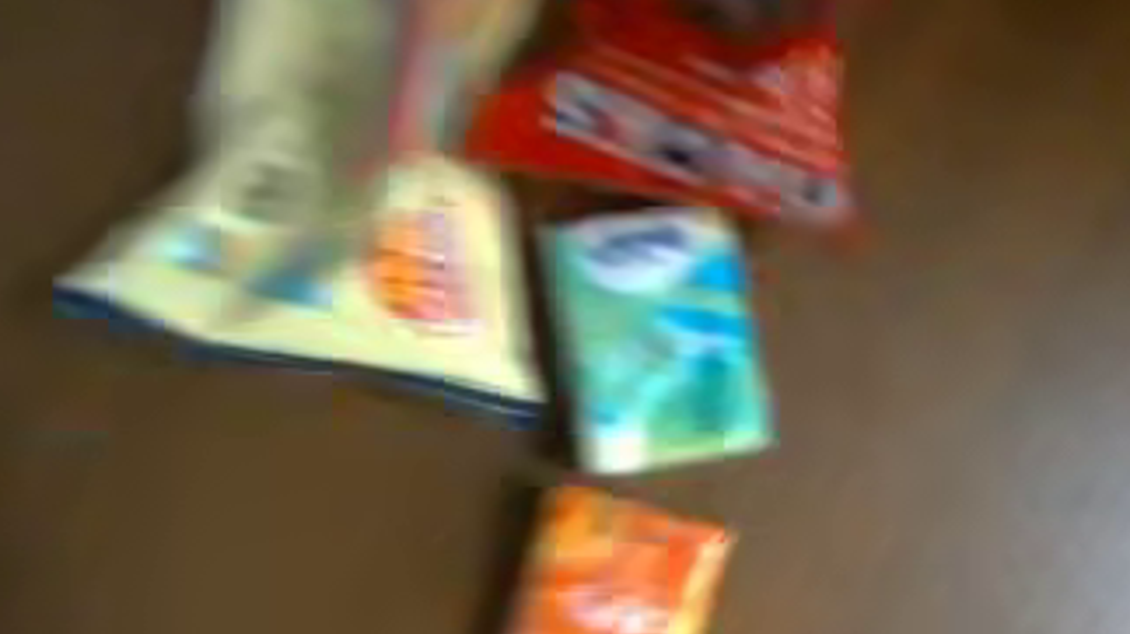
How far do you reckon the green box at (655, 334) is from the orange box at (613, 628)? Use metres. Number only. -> 0.087
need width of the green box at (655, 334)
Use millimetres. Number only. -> 56
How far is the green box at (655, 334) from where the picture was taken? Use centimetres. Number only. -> 33.4
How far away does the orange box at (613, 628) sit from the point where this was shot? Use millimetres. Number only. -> 332
